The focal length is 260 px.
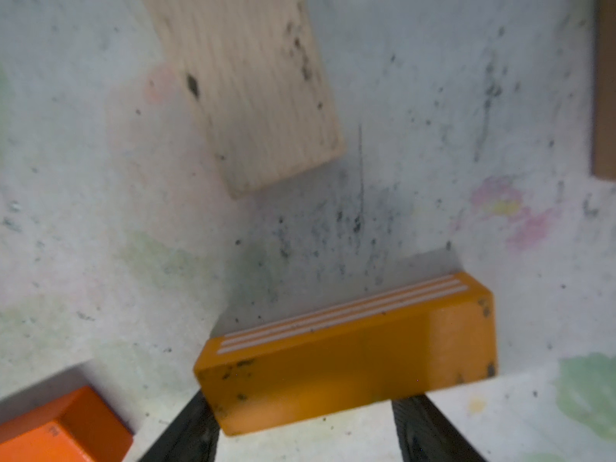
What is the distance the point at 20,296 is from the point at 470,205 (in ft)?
0.471

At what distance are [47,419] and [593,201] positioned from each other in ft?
0.593

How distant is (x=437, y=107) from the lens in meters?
0.069

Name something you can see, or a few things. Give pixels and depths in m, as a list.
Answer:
- amber block [344, 352]: 0.071 m

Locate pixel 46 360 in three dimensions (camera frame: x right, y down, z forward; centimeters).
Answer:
(-9.3, 4.3, 8.9)

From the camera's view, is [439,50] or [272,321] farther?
[272,321]

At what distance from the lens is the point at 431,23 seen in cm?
6.3

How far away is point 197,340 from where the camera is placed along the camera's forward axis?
0.087 m

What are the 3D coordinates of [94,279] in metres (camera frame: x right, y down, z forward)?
(-0.069, 0.015, 0.081)

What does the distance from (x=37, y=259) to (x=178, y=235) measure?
46 mm

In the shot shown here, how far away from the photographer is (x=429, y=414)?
7.2 cm

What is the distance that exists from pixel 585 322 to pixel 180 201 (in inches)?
5.30

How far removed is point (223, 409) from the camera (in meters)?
0.074

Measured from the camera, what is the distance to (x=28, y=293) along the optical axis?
8.2cm

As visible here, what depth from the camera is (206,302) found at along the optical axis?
3.29 inches

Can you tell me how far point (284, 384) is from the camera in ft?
0.239

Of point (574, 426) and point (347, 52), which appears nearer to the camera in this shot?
point (347, 52)
